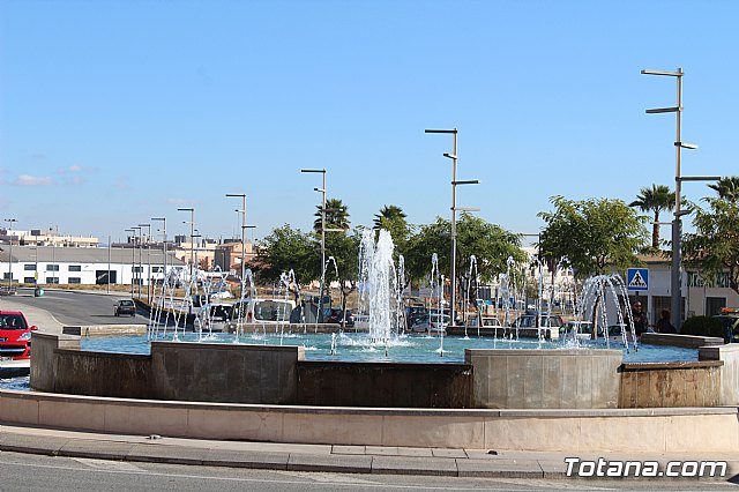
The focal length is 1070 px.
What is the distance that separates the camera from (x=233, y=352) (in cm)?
1569

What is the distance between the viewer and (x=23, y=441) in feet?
48.4

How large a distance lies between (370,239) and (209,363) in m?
33.9

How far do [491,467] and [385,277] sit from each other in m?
21.0

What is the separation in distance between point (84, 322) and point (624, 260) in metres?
30.3

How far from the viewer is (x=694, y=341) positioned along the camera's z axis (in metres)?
21.9

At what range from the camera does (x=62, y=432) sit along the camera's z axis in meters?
15.5

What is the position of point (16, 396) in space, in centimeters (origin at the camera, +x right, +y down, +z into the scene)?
(-536, 229, 1633)

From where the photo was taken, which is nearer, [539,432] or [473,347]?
[539,432]

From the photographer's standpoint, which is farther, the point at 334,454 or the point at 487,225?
the point at 487,225

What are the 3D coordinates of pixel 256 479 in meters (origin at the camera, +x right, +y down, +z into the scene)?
(-1.34, 2.79, 12.80)

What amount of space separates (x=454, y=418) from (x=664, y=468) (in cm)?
280

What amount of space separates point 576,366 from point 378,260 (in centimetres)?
2056

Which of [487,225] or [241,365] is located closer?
[241,365]

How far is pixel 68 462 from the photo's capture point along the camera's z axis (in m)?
13.8

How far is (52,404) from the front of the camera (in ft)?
52.3

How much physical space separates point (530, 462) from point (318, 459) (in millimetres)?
2746

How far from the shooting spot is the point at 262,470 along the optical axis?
13461 mm

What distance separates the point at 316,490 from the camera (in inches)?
482

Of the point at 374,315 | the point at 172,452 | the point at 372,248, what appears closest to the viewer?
the point at 172,452

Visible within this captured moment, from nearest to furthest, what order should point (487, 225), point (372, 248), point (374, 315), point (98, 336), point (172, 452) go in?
point (172, 452) → point (98, 336) → point (374, 315) → point (372, 248) → point (487, 225)

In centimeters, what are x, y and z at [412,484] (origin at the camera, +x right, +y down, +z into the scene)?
(52, 285, 1285)

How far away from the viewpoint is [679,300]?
93.2ft
